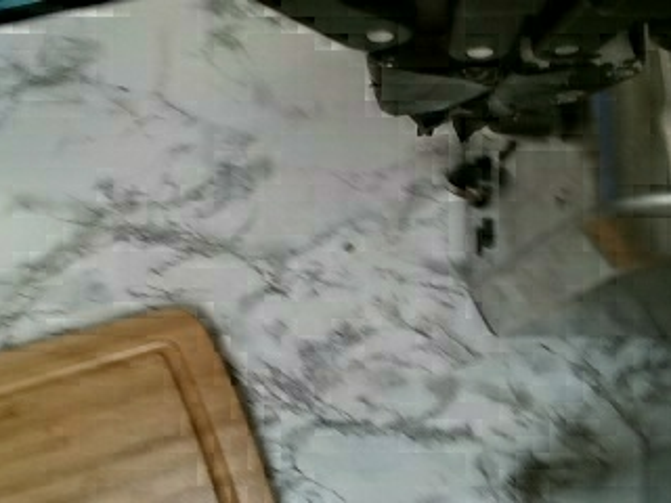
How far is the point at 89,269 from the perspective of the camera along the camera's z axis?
0.370 m

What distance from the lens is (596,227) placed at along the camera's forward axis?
229mm

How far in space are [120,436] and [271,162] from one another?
0.176 meters

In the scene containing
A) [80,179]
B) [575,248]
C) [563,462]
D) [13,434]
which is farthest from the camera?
[80,179]

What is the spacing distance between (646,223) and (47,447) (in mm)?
292

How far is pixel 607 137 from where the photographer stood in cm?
22.3

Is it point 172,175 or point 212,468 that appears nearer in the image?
point 212,468

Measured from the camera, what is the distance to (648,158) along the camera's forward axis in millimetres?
215

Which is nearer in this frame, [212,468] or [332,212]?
[212,468]

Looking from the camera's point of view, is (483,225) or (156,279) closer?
(483,225)

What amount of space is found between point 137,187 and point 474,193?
197mm

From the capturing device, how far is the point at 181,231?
1.243 ft

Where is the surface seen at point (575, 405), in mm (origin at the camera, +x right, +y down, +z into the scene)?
(135, 86, 366)

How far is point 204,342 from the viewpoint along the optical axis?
34.3 cm

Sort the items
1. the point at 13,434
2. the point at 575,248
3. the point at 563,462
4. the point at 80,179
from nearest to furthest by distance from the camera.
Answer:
the point at 575,248 → the point at 13,434 → the point at 563,462 → the point at 80,179

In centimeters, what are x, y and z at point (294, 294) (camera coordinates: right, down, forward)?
(-2.4, 2.5, 37.3)

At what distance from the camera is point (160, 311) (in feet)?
1.142

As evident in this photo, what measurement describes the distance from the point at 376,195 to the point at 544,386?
14.6 centimetres

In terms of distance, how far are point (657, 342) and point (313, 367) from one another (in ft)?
0.656

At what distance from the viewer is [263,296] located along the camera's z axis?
372 millimetres

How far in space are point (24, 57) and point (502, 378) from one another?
1.145 feet

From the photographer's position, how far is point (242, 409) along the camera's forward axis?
1.112ft

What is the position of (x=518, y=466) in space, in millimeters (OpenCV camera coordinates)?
(100, 117, 355)
